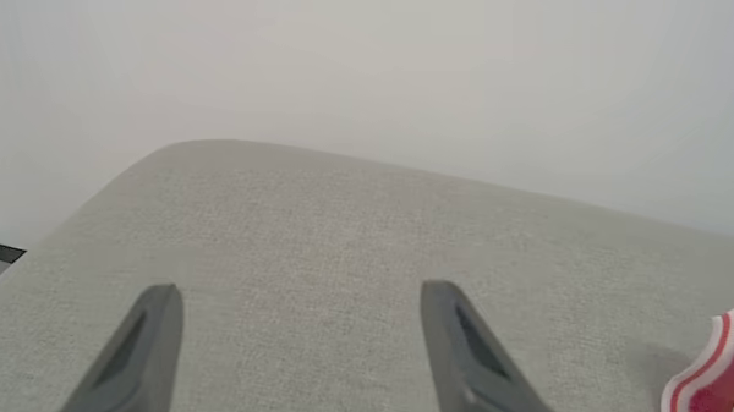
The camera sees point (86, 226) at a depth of four hundred one millimetres.
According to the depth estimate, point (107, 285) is three hundred forty-seven millimetres from the camera.
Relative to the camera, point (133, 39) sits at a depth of six hundred ninety-seven millimetres.
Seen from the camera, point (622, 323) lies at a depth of three hundred seventy-five millimetres.
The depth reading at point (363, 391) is three hundred four millimetres.
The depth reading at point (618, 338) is three hundred sixty-two millimetres.
